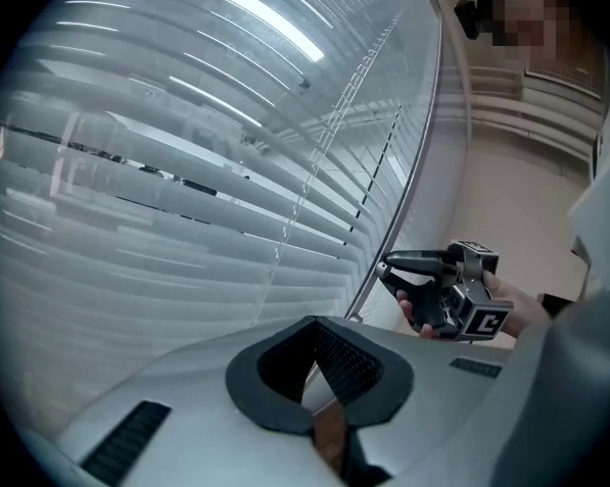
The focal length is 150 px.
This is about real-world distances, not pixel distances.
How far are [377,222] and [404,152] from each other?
15.1cm

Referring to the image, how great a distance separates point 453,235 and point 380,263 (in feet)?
4.367

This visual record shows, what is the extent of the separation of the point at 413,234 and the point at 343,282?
0.375 metres

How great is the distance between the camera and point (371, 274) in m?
0.268

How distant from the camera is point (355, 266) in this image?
11.13 inches

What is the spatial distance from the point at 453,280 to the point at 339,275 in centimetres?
18.6

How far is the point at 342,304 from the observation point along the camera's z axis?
28.4 centimetres

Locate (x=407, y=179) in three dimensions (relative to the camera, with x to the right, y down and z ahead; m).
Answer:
(0.189, -0.120, 0.240)

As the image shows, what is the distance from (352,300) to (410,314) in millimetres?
110

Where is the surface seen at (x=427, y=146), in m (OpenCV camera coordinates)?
(0.248, -0.199, 0.229)

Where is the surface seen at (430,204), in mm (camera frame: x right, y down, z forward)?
(498, -154, 495)

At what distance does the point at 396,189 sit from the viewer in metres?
0.250

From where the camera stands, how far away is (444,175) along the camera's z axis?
516mm

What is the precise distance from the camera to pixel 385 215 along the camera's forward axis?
0.260 m

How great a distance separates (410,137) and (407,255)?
0.236m

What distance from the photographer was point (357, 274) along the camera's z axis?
0.280 metres

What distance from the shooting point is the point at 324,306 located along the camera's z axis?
10.78 inches

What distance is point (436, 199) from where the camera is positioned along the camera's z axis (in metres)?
0.529
